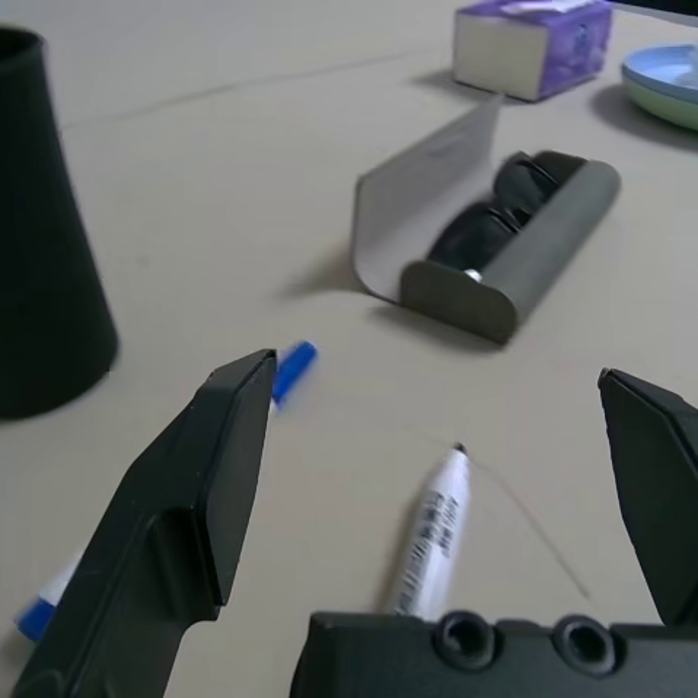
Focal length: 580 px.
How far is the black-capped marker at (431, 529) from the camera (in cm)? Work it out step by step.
True span ≈ 1.4 cm
Opposite edges: (414, 524), (459, 539)
Span in the image = √((459 - 414)² + (539 - 524)²) = 47 px
Depth = focal length · true span / span in the image = 580 · 1.4 / 47 = 17.3 cm
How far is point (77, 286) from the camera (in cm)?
20.8
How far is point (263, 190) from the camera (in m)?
0.385
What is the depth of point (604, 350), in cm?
24.4
